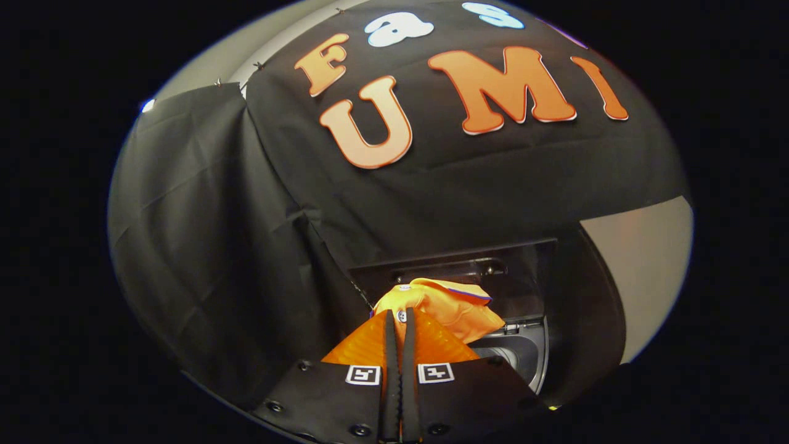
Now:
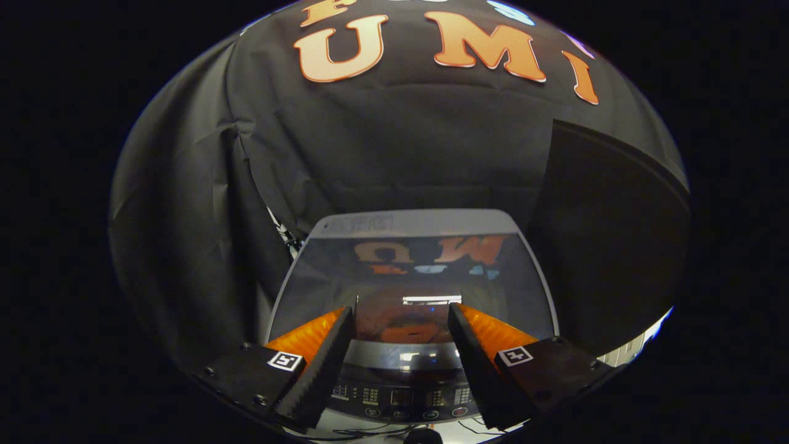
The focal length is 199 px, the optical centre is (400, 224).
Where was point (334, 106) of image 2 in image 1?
[388, 192]
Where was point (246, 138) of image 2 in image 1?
[318, 224]
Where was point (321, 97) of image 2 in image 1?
[373, 181]
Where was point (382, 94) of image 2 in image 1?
[428, 177]
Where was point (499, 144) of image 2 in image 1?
[543, 204]
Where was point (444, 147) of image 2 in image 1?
[494, 218]
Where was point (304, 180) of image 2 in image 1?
[378, 252]
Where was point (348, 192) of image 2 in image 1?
[419, 260]
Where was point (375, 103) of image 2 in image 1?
[424, 187]
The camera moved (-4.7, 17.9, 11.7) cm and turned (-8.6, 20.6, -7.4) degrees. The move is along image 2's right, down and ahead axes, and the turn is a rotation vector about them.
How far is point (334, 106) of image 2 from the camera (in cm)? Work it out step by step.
Same point in image 1: (388, 192)
Lens distortion: too large to triangulate
Depth ≈ 50.3 cm
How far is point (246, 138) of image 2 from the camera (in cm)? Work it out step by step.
Same point in image 1: (318, 224)
Lens distortion: too large to triangulate
Depth ≈ 48.3 cm
